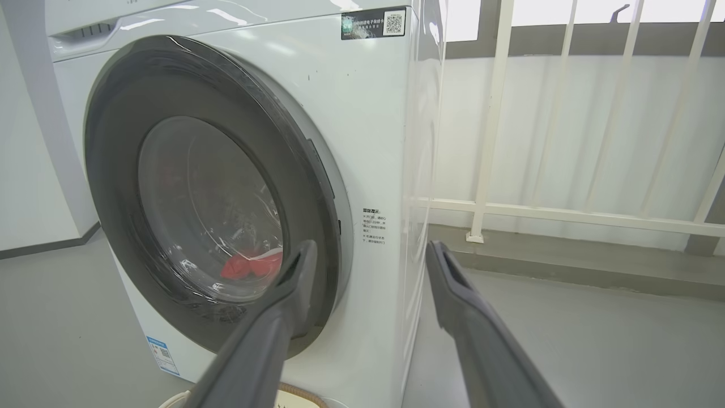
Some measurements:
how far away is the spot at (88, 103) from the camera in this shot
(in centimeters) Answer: 40.2
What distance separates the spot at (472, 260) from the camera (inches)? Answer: 42.8
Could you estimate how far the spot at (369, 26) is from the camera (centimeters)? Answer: 27.6
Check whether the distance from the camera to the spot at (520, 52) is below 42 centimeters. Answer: no
